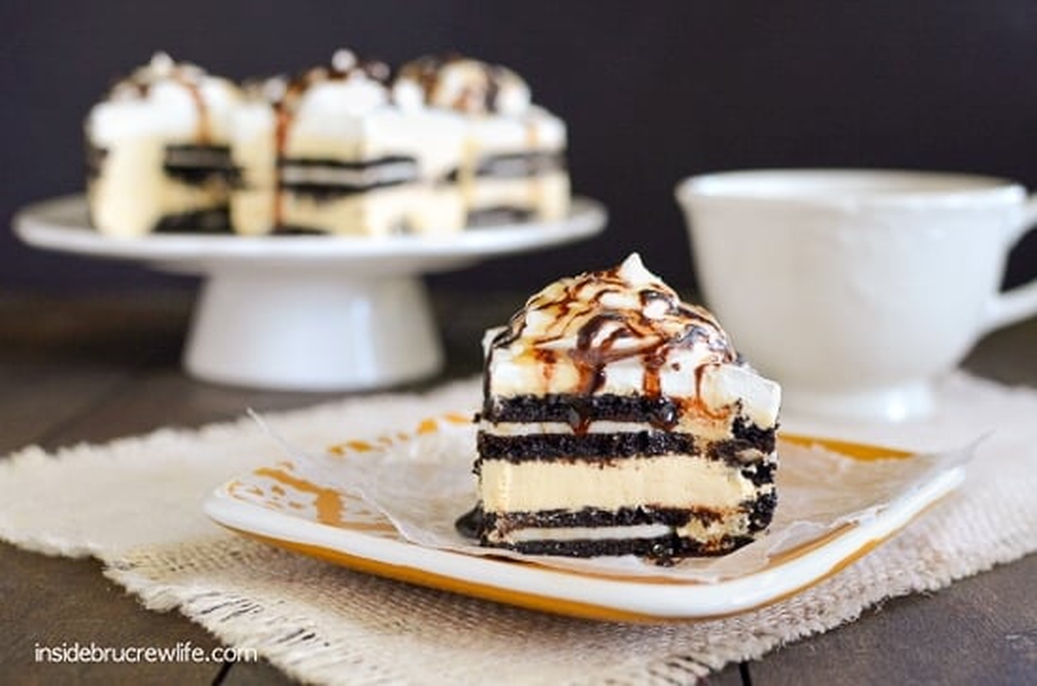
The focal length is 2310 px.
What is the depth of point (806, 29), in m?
0.97
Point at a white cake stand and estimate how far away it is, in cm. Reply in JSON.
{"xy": [304, 293], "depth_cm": 82.7}
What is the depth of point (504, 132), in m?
0.88
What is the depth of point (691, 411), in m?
0.56
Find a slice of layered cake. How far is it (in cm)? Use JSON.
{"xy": [621, 424], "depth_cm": 55.9}
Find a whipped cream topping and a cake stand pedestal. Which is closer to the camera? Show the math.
Whipped cream topping: at (625, 349), depth ≈ 55.7 cm
Cake stand pedestal: at (312, 330), depth ≈ 82.5 cm
Compare the depths: 55.7 < 82.5
Answer: whipped cream topping
